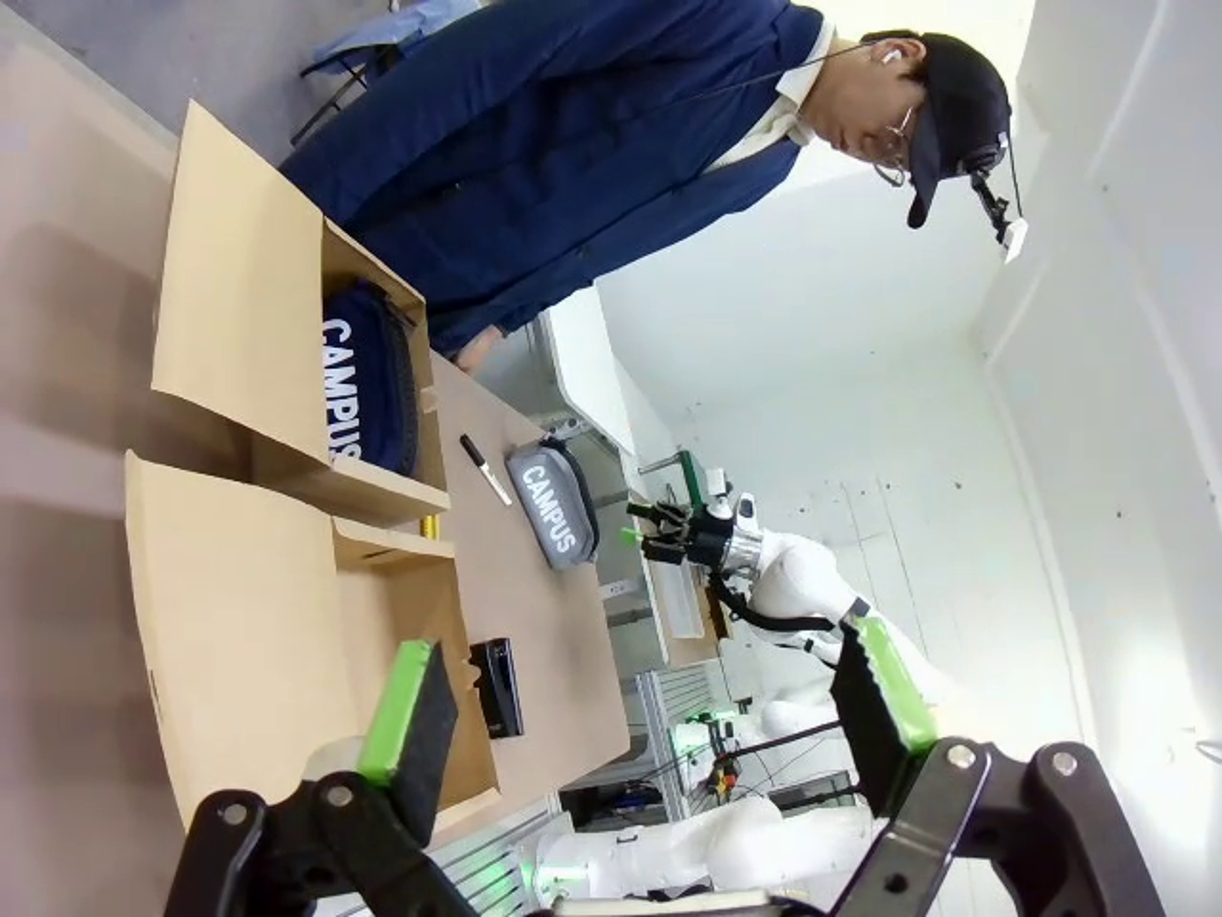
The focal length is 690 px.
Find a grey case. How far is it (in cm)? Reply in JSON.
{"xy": [548, 482], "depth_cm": 107.4}
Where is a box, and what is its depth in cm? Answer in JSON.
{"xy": [256, 256], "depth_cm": 43.8}
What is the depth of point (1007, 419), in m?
3.477
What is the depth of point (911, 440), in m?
3.611
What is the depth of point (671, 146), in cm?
73.9
